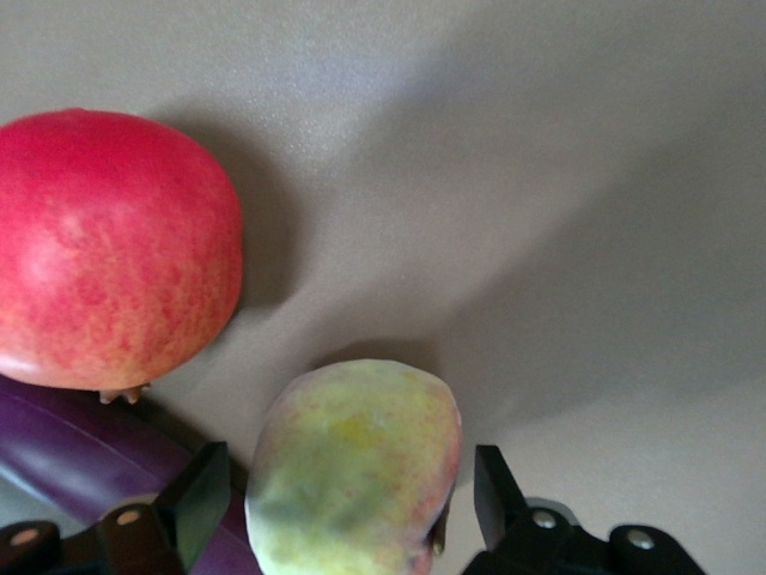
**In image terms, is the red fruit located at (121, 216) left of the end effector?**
Yep.

